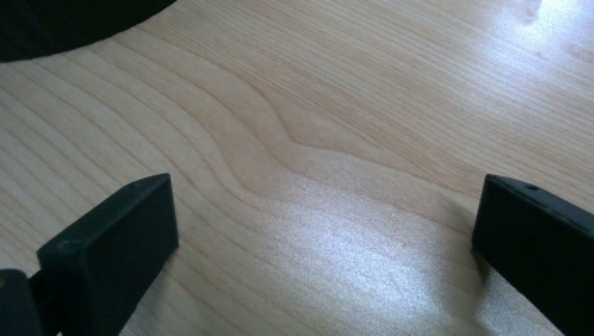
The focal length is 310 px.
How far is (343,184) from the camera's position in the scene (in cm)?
10.6

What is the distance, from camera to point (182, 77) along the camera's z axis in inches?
5.01

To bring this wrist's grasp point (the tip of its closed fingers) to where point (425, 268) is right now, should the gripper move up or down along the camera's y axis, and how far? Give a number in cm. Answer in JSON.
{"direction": "down", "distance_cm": 2.5}

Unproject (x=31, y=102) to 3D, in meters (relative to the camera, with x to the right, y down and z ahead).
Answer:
(-0.107, -0.026, 0.122)

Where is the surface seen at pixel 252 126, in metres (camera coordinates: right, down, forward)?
(-0.017, -0.016, 0.117)

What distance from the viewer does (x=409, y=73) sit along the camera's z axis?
0.13m

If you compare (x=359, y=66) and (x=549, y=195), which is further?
(x=359, y=66)

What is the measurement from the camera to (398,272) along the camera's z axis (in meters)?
0.09

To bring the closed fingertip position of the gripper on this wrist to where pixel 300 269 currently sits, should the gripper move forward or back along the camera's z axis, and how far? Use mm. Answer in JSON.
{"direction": "back", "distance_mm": 18}

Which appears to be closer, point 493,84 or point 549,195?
point 549,195

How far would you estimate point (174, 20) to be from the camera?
143 mm

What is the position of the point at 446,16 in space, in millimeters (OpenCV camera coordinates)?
(71, -72, 143)

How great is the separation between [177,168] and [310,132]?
0.165ft

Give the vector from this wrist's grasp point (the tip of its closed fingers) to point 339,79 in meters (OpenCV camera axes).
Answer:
(0.009, -0.043, 0.014)

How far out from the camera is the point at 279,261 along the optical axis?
0.10m

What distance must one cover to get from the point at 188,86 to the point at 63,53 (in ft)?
0.20

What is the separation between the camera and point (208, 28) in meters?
0.14

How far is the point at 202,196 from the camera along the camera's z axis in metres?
0.10

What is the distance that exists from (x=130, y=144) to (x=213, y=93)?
37 millimetres

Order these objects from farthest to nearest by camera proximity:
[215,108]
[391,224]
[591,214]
[215,108] → [391,224] → [591,214]

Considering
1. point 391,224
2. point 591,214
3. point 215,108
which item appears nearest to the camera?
point 591,214

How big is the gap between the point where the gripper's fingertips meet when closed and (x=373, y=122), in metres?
0.03

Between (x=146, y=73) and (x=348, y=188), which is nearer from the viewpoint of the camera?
(x=348, y=188)

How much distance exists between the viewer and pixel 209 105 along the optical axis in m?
0.12

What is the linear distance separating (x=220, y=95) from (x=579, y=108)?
0.14 meters

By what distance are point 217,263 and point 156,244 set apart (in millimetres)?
26

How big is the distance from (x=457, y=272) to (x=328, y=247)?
4.0cm
